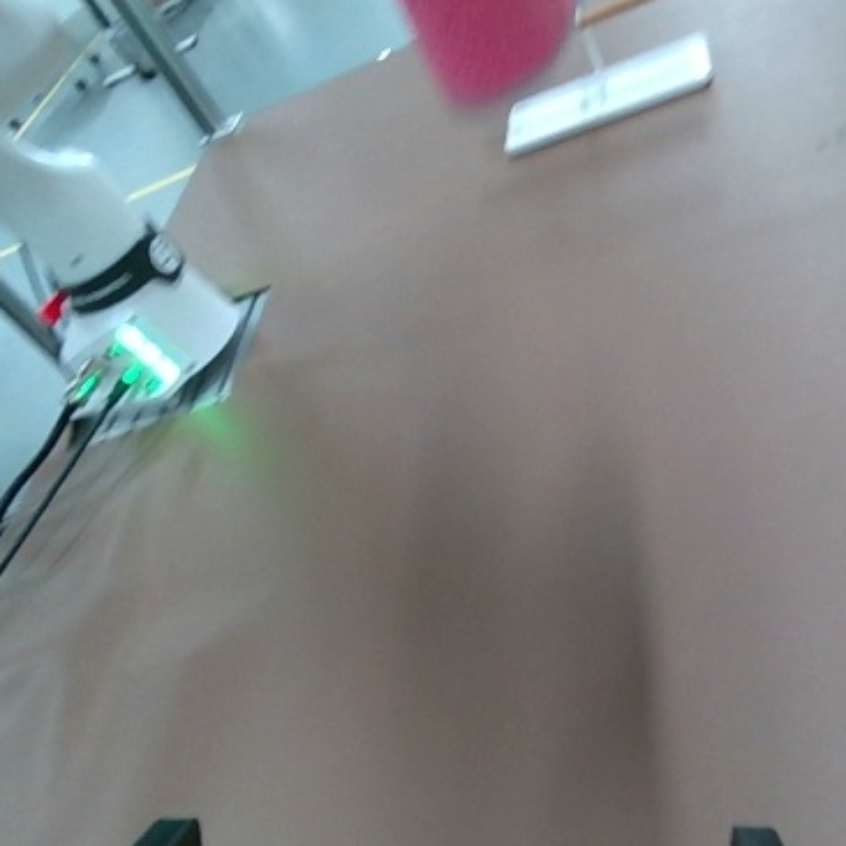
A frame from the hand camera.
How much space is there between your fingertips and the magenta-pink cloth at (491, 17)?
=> About 10.9 inches.
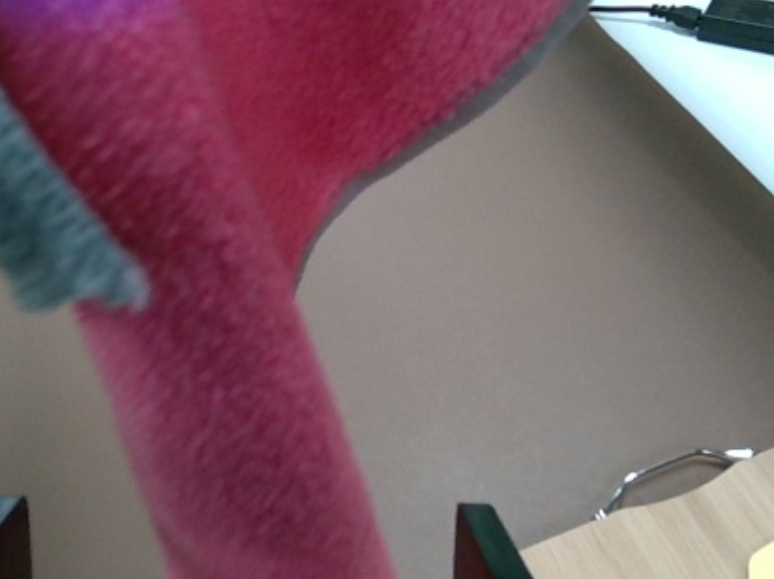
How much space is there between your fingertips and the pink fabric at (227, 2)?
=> About 4.3 inches.
